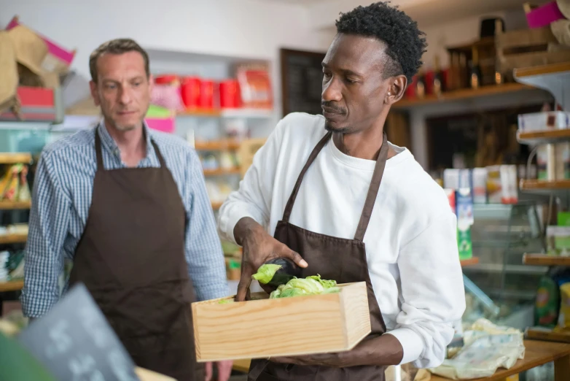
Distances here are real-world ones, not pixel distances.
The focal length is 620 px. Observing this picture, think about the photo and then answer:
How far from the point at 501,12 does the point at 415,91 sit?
1490 millimetres

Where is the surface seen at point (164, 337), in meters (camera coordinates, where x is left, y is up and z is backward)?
(0.46, -0.56, -2.36)

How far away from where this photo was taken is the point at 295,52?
8.47 metres

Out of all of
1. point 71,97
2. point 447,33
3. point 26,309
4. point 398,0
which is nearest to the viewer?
point 26,309

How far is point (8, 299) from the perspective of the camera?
4.56m

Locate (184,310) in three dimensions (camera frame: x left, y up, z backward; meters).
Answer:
(0.39, -0.47, -2.42)

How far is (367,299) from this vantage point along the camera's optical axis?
1.51m

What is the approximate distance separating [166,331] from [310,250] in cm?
97

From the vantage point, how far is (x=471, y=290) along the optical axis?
337cm

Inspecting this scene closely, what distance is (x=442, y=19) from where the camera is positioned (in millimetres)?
8445

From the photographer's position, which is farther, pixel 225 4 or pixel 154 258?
pixel 225 4

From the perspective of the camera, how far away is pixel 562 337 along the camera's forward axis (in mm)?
3090

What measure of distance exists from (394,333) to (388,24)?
792 millimetres

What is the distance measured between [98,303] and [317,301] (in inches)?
49.5

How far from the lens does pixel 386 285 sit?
1.63 metres

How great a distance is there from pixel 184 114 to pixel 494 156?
12.9 feet

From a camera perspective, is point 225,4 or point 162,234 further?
point 225,4

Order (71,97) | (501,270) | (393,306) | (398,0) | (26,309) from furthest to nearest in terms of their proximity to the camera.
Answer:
(398,0) > (71,97) > (501,270) > (26,309) > (393,306)

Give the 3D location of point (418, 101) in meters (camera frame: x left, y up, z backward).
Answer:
(-1.83, 1.22, -8.45)

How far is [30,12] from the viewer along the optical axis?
20.2 feet

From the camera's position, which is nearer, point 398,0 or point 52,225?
point 52,225

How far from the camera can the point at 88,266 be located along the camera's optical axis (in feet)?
7.45

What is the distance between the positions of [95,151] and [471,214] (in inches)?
76.3
